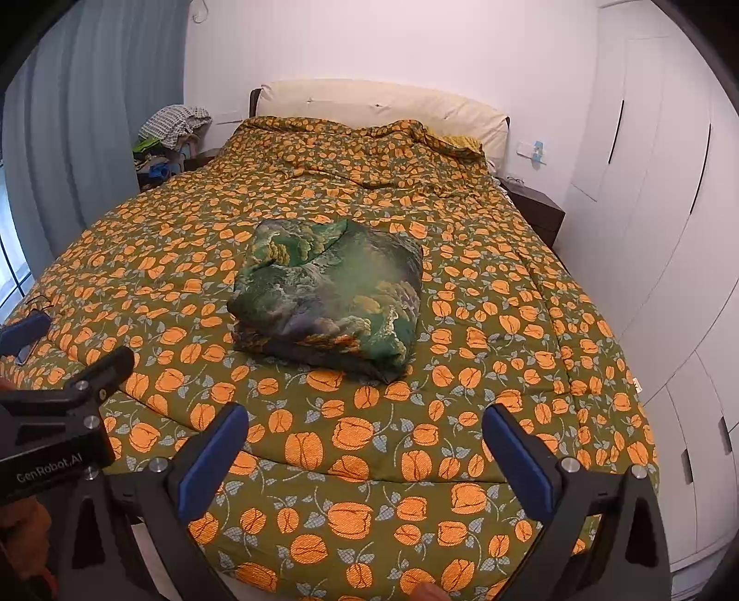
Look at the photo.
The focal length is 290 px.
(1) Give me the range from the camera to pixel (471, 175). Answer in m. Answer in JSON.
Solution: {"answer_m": 1.334}
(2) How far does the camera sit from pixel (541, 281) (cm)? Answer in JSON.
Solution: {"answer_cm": 63.6}
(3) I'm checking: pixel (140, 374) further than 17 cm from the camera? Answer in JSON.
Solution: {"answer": true}
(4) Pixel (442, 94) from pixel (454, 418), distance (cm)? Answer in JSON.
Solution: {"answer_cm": 183.3}
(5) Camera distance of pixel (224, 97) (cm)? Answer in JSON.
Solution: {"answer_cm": 151.6}
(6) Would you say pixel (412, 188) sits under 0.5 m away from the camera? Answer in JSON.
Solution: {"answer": false}
